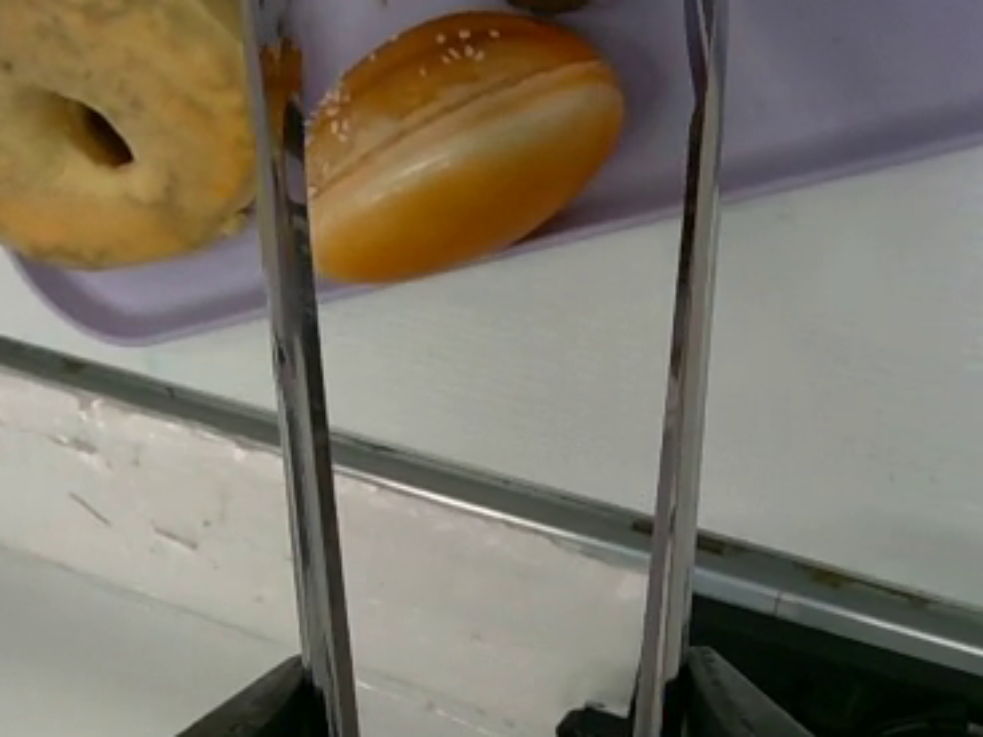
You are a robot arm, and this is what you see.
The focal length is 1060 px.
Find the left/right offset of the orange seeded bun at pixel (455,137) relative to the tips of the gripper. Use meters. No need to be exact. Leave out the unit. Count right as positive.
-0.01

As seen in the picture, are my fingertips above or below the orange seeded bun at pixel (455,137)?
below

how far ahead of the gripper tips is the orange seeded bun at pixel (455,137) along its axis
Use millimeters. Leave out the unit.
108

